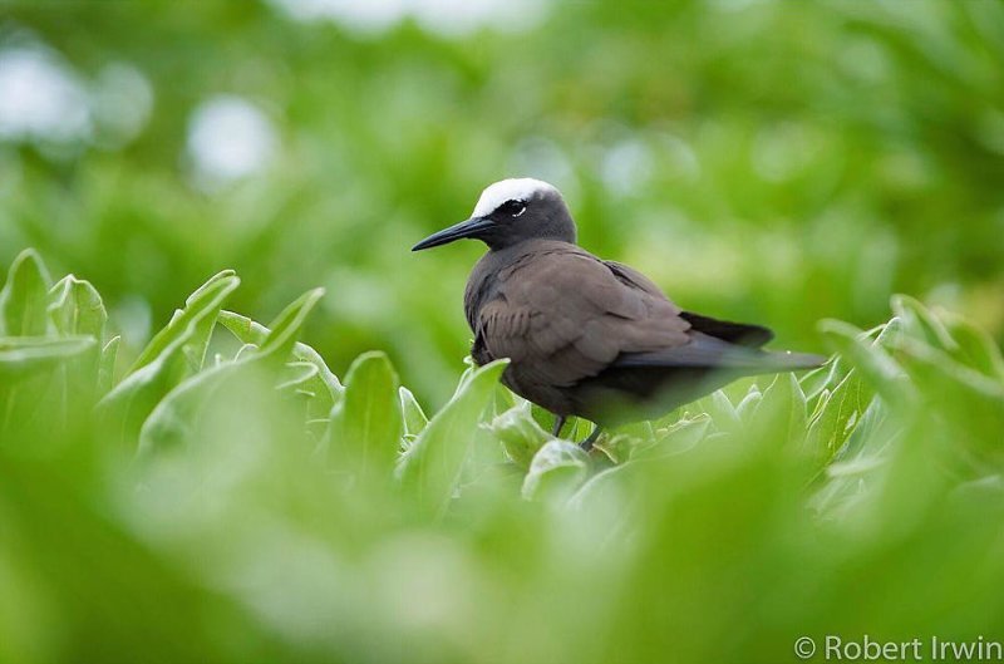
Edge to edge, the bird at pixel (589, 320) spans 0.108 m.
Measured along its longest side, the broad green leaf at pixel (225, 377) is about 0.118 m.
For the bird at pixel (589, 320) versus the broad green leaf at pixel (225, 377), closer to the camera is the broad green leaf.
